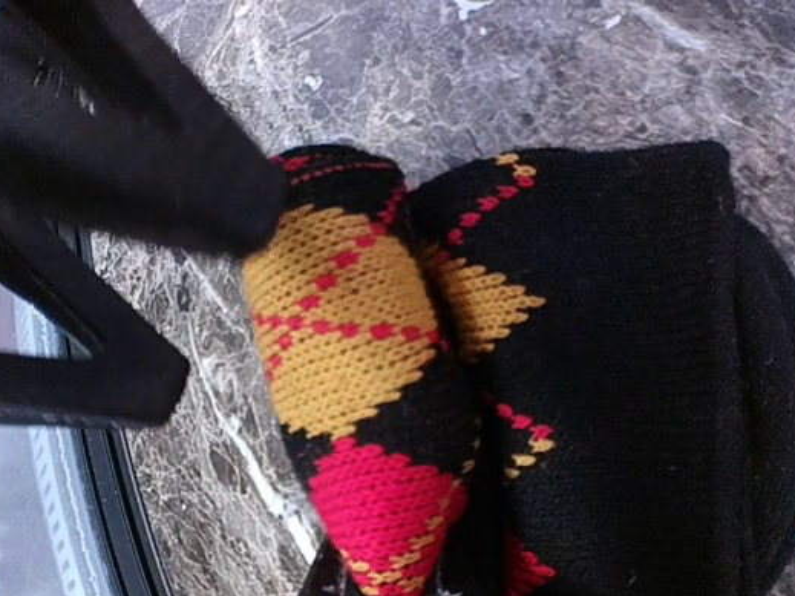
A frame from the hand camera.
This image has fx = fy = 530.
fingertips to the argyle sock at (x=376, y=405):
29 millimetres
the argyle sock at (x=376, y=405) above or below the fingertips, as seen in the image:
above
